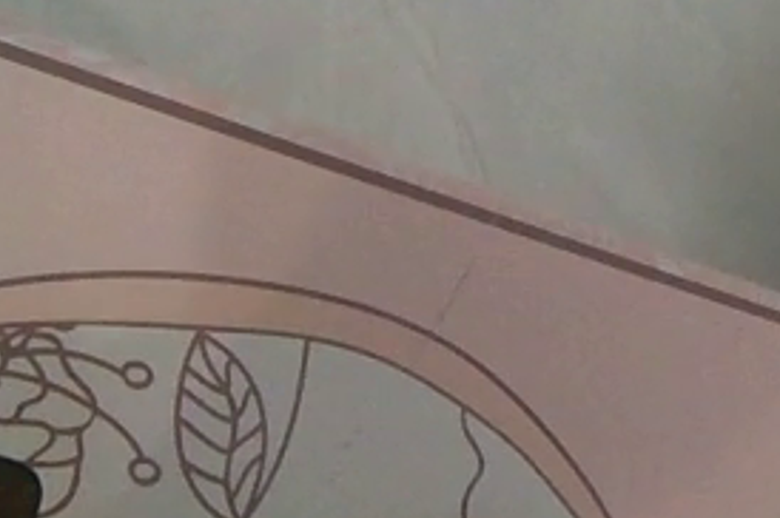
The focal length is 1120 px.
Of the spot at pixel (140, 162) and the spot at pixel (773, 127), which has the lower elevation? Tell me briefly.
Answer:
The spot at pixel (773, 127) is lower.
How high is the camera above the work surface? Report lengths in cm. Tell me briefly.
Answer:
It's 18.7 cm up.
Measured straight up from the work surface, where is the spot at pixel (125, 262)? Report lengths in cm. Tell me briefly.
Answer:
Its height is 8.0 cm.
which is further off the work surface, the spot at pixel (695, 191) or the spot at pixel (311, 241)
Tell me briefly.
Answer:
The spot at pixel (311, 241) is higher.
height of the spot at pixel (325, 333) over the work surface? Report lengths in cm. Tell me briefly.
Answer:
It's 8.0 cm up.
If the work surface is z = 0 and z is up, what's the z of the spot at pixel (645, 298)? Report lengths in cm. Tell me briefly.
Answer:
It's 8.2 cm up.
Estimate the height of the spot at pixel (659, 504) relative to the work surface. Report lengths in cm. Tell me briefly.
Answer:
Its height is 8.0 cm.
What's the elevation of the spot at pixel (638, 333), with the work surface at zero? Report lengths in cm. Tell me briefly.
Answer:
Its height is 8.1 cm.
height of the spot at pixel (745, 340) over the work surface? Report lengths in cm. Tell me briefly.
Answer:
It's 8.2 cm up.
